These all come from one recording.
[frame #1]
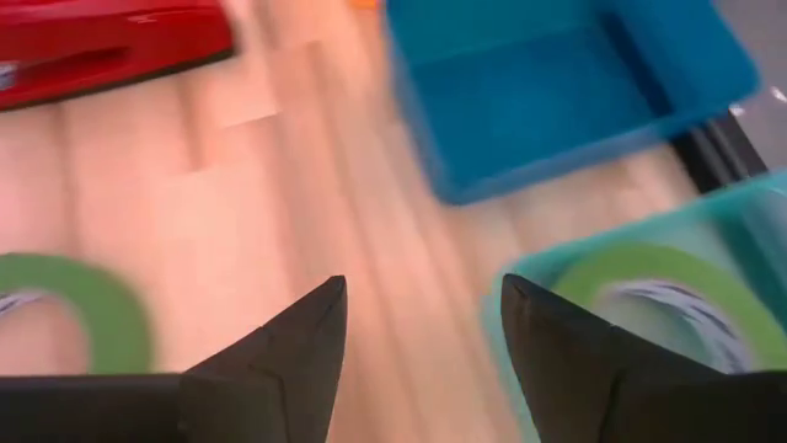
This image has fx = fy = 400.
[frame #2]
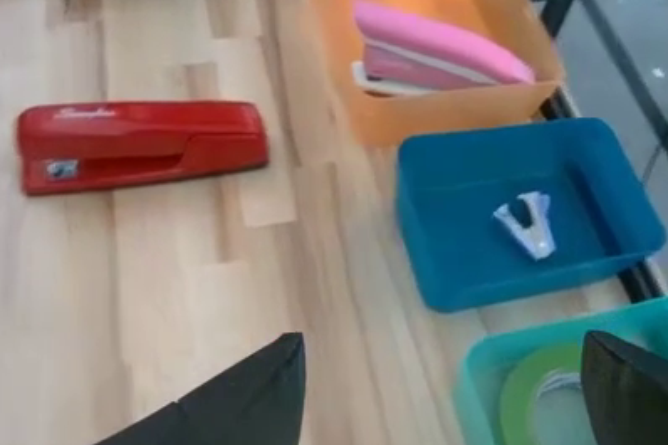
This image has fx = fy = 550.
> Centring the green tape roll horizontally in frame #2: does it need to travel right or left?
Left
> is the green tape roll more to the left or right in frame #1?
Left
